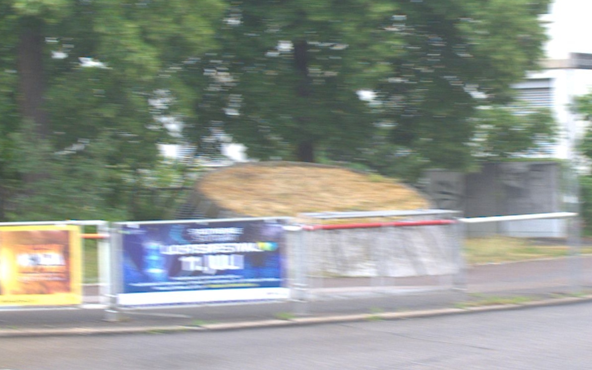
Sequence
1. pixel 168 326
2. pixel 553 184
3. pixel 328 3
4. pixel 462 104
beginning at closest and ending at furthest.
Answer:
pixel 168 326 → pixel 328 3 → pixel 462 104 → pixel 553 184

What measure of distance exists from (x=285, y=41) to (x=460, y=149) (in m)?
4.01

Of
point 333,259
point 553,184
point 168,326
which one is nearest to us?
point 168,326

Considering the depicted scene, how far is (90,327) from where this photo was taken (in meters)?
17.7

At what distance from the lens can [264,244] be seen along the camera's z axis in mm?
18636

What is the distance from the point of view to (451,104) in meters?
31.6

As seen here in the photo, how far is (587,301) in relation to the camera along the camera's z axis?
20.3 meters

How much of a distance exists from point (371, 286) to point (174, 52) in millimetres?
7274

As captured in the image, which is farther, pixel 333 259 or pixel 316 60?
pixel 316 60

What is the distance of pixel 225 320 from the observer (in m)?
18.1

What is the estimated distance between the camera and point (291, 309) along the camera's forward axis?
18.4m

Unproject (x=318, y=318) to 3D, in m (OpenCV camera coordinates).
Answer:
(0.24, 1.41, 18.36)

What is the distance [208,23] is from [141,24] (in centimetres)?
234

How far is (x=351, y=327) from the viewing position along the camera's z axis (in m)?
17.5

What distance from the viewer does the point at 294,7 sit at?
30.3m

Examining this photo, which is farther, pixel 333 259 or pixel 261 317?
pixel 333 259

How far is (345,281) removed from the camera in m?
21.9

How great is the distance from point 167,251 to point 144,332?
1214 mm

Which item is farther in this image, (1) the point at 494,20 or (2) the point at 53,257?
(1) the point at 494,20

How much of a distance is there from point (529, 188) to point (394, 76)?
5257 mm

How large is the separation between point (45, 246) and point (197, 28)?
322 inches

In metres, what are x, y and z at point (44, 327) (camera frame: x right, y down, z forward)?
(-2.58, 1.45, 17.72)

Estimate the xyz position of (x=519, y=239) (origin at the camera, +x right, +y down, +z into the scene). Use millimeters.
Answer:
(3564, 860, 27675)
